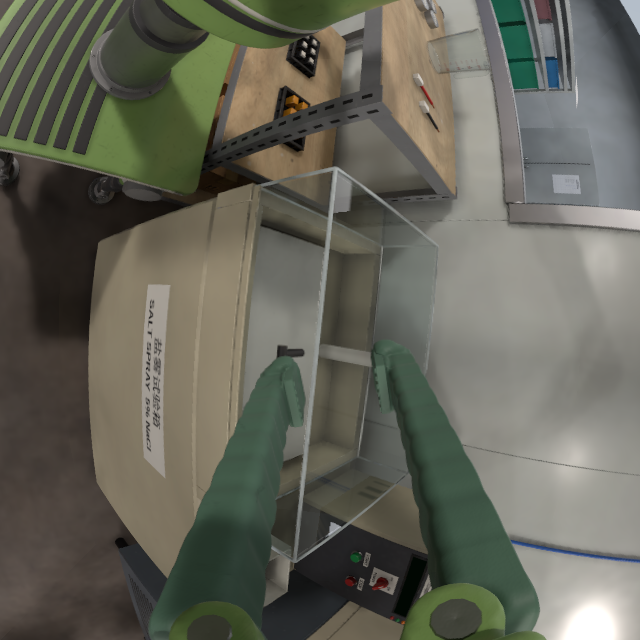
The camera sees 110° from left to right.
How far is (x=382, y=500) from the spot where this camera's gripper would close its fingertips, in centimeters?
61.1

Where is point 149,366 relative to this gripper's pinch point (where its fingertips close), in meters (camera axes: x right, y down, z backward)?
(-0.332, 0.046, -0.334)

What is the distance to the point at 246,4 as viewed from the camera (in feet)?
0.770

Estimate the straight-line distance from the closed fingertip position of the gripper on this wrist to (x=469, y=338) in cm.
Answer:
68.1

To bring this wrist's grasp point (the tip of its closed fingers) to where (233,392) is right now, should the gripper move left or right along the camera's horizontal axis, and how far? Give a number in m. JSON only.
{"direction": "left", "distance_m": 0.123}

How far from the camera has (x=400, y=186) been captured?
93.2 cm

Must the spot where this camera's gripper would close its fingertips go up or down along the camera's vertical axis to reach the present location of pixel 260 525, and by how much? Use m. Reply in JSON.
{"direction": "down", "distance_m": 0.025}

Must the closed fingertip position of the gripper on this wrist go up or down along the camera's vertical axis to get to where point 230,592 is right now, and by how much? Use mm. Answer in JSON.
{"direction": "down", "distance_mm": 22}

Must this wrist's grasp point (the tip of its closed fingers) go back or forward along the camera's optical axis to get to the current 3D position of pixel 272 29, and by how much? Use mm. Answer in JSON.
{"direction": "forward", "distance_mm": 58}

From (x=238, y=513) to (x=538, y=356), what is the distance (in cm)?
82.1

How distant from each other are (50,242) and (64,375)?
0.435 metres

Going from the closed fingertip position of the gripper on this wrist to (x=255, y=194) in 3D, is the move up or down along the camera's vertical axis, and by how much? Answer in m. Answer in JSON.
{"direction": "up", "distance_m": 0.203}

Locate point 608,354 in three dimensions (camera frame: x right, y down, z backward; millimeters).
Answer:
(682, 82, -575)

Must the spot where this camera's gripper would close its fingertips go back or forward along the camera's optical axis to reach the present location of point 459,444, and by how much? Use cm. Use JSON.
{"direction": "back", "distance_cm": 13.1}

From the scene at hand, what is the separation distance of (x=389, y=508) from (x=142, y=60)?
1.027 meters

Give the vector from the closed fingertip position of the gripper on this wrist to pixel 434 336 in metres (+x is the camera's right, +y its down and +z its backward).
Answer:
(0.296, 0.004, -0.628)

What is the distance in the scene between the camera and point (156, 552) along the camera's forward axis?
591mm

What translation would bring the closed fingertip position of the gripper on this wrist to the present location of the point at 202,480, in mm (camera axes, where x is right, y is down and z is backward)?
(-194, 207, -221)

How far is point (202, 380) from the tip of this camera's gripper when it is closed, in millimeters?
288

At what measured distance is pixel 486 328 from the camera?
773 millimetres
